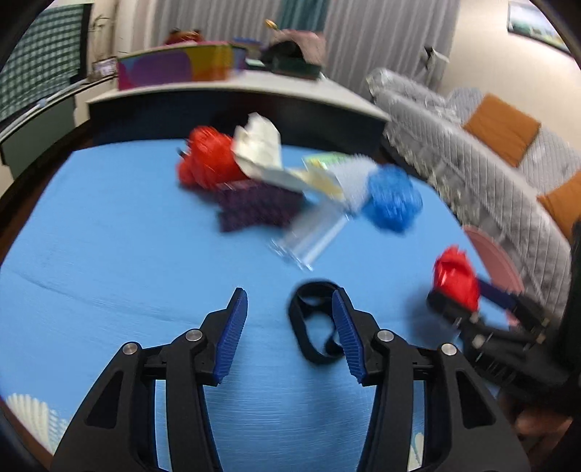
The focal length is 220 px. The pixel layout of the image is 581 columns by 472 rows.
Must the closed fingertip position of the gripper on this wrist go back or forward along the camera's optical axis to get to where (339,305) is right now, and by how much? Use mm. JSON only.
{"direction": "back", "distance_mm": 24}

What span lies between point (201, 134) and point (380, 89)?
1.666 m

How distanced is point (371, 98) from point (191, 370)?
1.915 m

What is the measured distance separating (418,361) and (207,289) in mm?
154

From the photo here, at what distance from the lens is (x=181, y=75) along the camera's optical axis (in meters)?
0.280

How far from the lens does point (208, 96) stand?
0.289 meters

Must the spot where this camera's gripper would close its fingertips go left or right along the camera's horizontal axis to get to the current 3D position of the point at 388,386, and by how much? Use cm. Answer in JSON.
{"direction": "right", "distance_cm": 3.0}

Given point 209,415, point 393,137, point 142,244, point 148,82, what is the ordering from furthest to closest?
point 393,137 → point 148,82 → point 142,244 → point 209,415

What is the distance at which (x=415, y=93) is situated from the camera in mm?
1300

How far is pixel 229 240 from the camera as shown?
0.673 feet

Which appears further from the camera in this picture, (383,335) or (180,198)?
(180,198)

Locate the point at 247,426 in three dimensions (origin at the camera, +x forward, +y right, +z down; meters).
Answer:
(0.102, -0.028, 0.120)

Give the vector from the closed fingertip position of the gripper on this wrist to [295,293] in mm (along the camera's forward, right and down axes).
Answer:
(31, 3, 7)

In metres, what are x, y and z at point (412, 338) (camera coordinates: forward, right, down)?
(0.164, 0.109, 0.091)

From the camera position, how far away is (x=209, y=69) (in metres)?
0.283

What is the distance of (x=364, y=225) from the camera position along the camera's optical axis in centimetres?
25.8

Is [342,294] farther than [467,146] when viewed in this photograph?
No

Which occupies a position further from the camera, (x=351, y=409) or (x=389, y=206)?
(x=389, y=206)

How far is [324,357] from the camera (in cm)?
13.6

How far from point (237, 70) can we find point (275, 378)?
0.523m

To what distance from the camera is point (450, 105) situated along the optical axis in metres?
1.289

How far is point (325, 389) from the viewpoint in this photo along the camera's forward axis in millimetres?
128

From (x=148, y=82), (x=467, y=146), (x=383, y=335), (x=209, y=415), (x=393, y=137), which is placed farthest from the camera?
(x=393, y=137)

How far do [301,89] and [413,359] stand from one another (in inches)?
16.82

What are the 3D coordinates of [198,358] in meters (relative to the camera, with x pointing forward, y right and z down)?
(0.067, -0.034, 0.044)

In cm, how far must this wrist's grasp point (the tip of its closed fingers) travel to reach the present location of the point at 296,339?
4.6

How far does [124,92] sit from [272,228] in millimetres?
387
